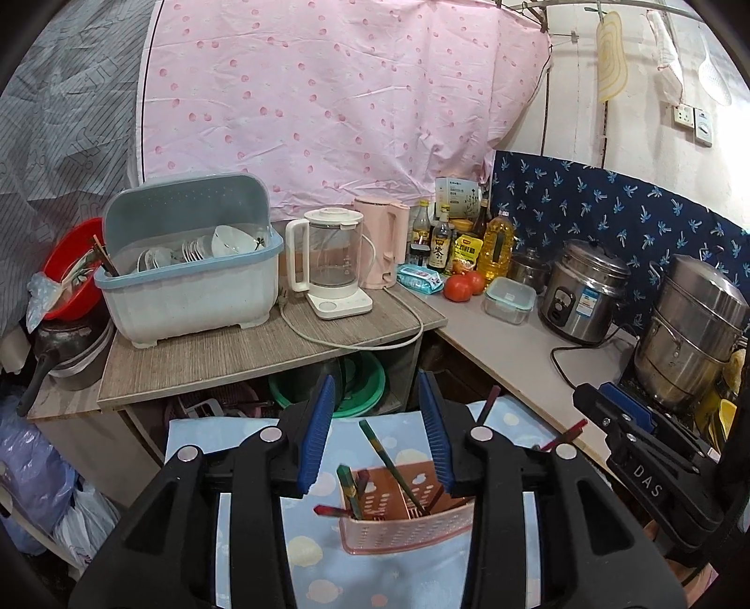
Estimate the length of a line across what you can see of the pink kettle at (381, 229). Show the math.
Physical span ≈ 24.9 cm
Endpoints: (381, 198), (381, 288)
Span in the image = 288 − 198 = 90 px
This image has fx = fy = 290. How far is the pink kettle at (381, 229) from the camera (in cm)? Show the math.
Distance = focal length × physical span ÷ span in the image = 290 × 24.9 ÷ 90 = 80.2 cm
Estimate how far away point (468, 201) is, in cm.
111.7
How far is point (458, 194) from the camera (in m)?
1.08
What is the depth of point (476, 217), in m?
1.13
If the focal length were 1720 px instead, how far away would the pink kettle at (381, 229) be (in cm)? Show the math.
Distance = focal length × physical span ÷ span in the image = 1720 × 24.9 ÷ 90 = 475.9 cm
